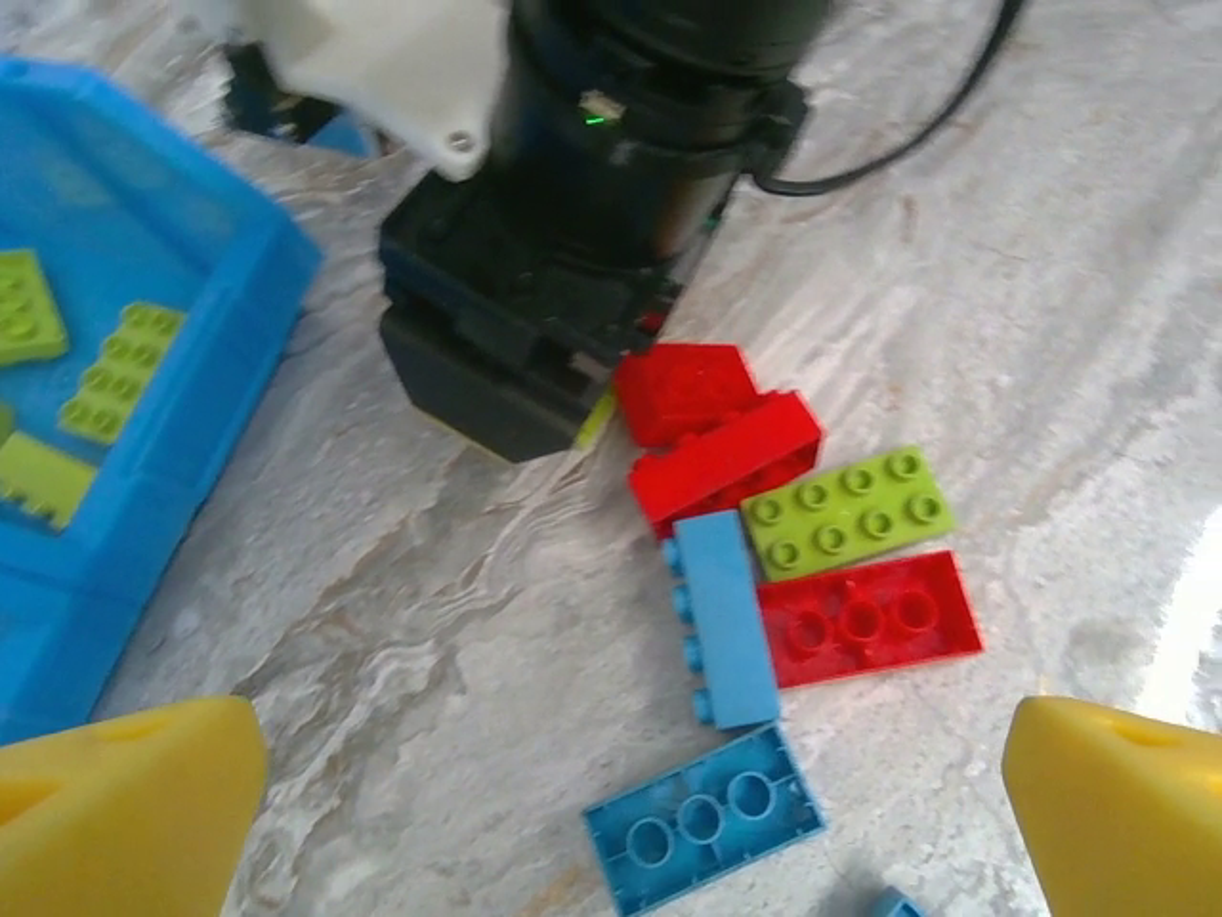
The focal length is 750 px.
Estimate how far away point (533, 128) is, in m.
0.153
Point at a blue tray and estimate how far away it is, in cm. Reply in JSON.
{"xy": [128, 214], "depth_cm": 30.3}
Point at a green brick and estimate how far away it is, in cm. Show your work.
Location: (850, 514)
Endpoints: (754, 544), (936, 487)
Size in pixels = sqrt((936 - 754)^2 + (544 - 487)^2) = 191 px
Real size: about 6.4 cm
Depth = focal length * real size / size in pixels = 750 * 6.4 / 191 = 25.1 cm
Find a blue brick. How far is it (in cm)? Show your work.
Location: (739, 803)
Endpoints: (602, 867), (800, 775)
Size in pixels = sqrt((800 - 602)^2 + (867 - 775)^2) = 218 px
Real size: about 6.3 cm
Depth = focal length * real size / size in pixels = 750 * 6.3 / 218 = 21.7 cm
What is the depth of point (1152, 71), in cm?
30.8
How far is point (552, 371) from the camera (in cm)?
19.5
